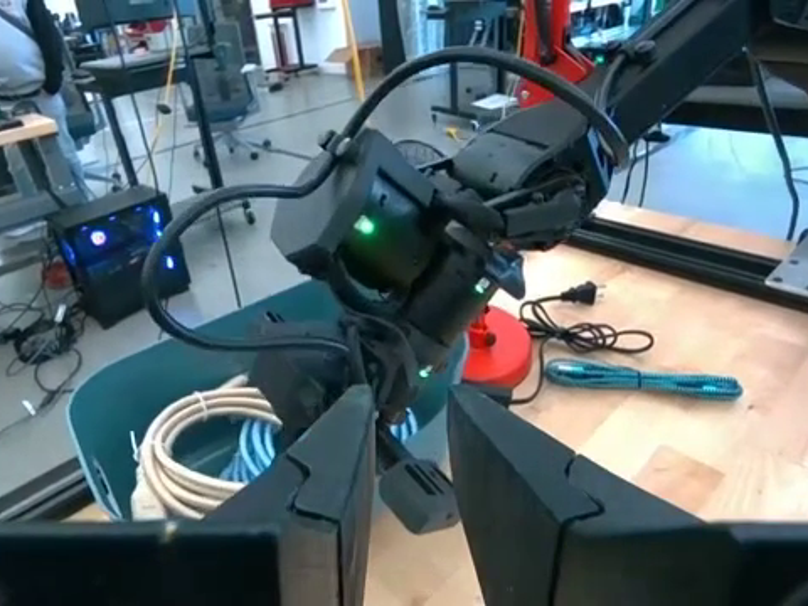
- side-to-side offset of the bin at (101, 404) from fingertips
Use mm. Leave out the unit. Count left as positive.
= +210
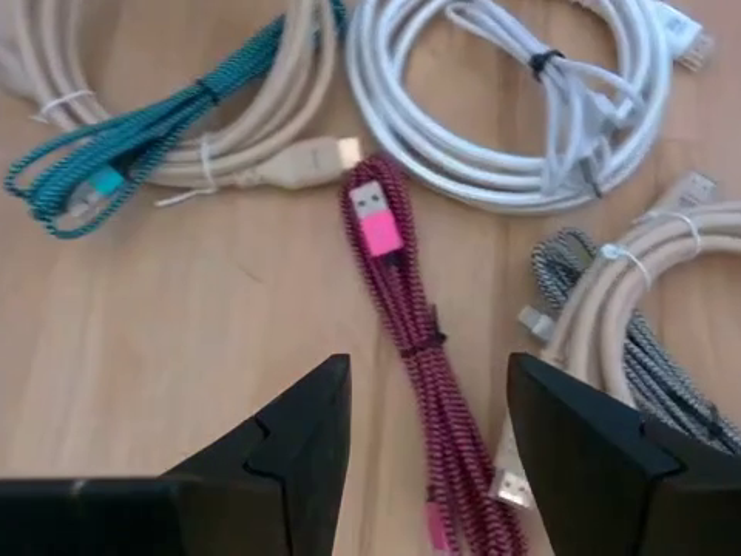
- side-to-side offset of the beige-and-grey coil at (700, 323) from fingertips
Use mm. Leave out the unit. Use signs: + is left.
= -126
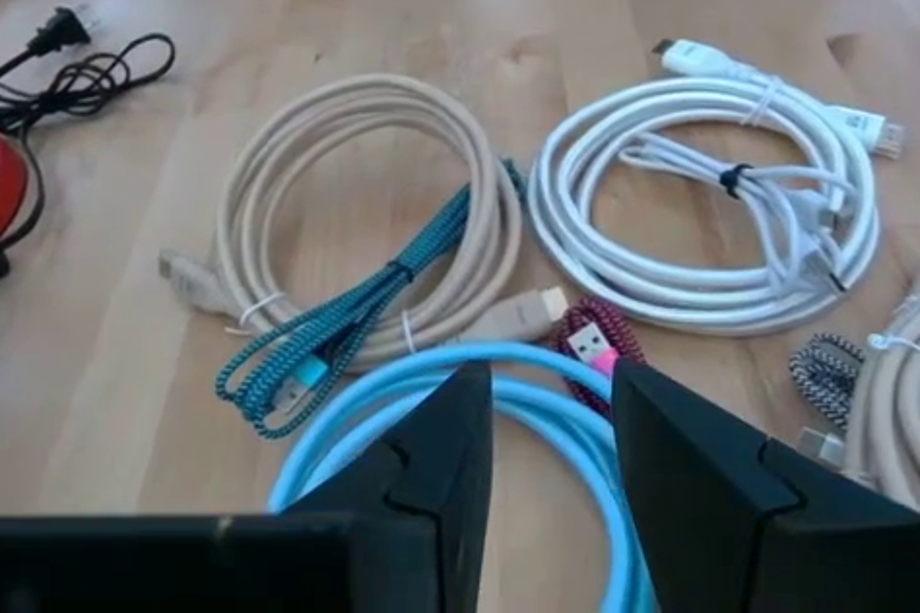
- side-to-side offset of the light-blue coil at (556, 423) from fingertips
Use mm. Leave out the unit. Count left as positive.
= -13
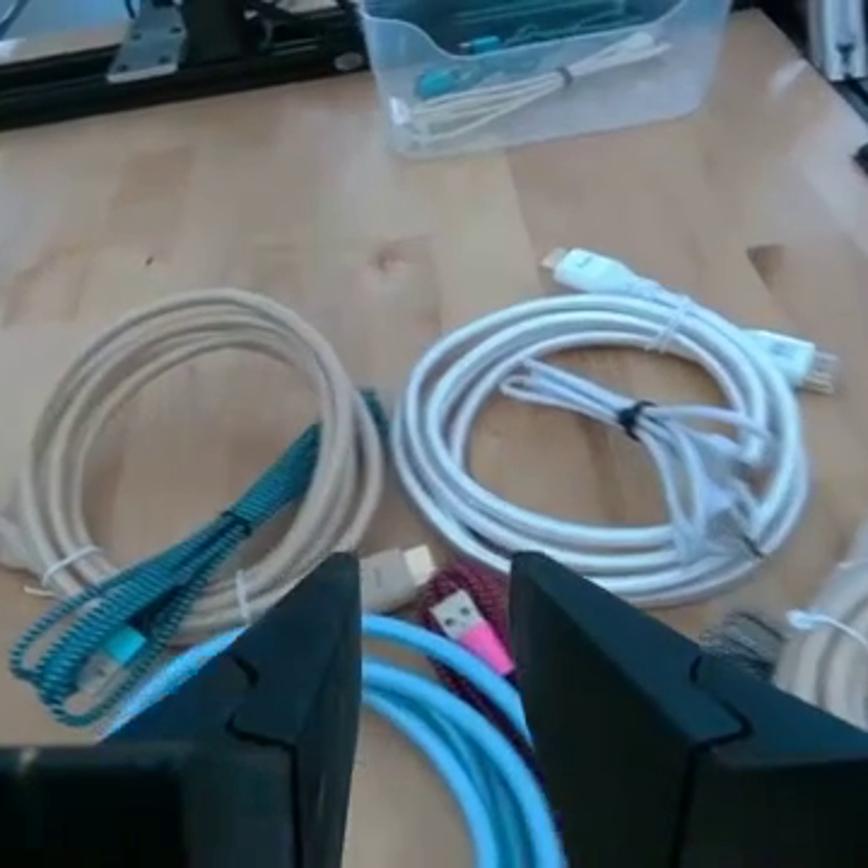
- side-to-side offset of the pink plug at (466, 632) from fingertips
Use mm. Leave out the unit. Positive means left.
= -22
